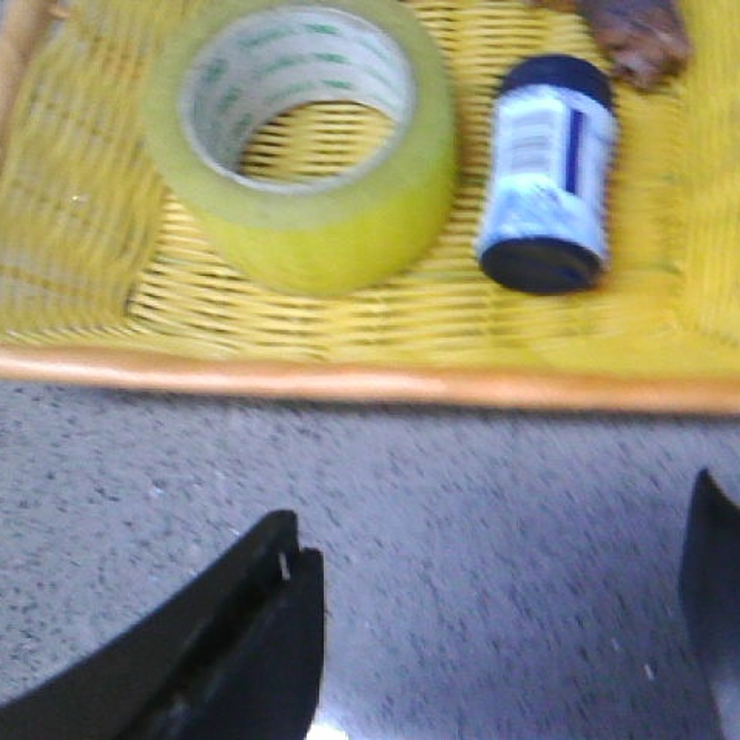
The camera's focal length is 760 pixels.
Input: Please report the distance between the fingertips and the tape at (312, 145). (Unit: centimetres) Number only.
Output: 25.4
Input: Please report the distance between the fingertips and the white label at (546, 170). (Unit: centimetres) Number only.
Output: 17.7
Input: Please report the distance between the fingertips and the yellow basket at (455, 384). (Unit: centimetres) Number only.
Output: 10.9
